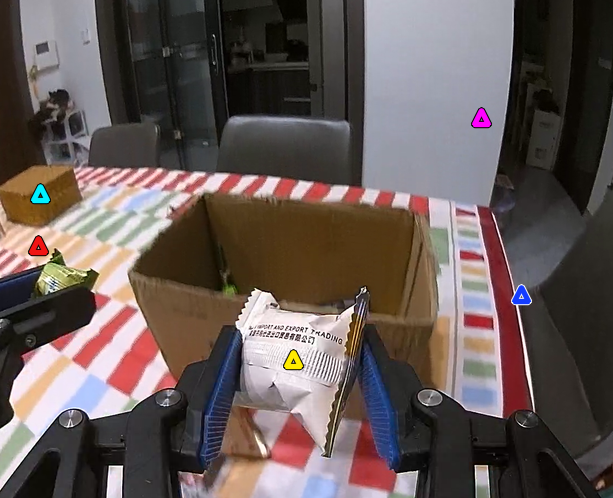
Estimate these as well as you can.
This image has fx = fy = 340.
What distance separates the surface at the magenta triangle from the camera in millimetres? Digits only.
1162
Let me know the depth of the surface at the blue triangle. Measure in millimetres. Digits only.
735
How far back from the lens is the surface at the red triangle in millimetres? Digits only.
557
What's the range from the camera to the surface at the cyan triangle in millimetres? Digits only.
598
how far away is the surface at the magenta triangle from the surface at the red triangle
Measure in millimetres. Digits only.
1503
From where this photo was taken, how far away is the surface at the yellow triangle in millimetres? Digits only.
93
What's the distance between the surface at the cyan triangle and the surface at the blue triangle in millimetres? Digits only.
1193
